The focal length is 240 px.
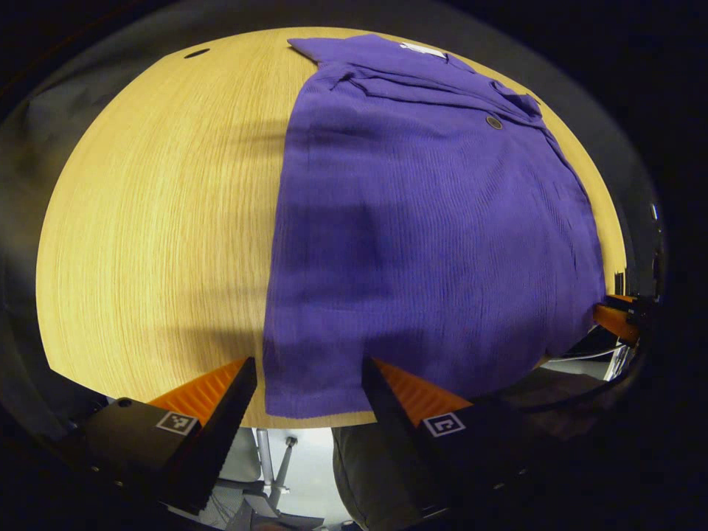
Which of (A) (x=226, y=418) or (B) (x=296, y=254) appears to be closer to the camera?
(A) (x=226, y=418)

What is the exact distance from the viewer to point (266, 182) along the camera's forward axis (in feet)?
0.490

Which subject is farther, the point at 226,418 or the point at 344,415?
the point at 344,415

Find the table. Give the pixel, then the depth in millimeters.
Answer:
(148, 221), 128 millimeters

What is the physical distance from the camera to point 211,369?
0.125 m

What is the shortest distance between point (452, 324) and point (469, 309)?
1.8 cm

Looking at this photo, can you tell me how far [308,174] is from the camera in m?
0.156

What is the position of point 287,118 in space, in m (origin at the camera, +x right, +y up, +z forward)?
(-0.049, 0.146, 0.162)

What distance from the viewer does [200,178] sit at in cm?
14.1

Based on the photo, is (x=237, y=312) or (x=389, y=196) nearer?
(x=237, y=312)

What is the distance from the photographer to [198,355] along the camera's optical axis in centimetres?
12.4

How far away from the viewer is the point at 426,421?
67 millimetres

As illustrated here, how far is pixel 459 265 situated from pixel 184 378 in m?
0.221

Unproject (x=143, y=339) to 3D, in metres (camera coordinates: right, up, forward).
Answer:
(-0.153, -0.064, 0.115)

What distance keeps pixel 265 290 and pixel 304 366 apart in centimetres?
6.0

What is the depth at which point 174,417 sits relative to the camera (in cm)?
4.9

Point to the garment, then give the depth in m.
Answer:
(428,221), 0.160 m

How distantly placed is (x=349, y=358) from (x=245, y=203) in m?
0.136

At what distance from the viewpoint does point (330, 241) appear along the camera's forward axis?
0.492 feet
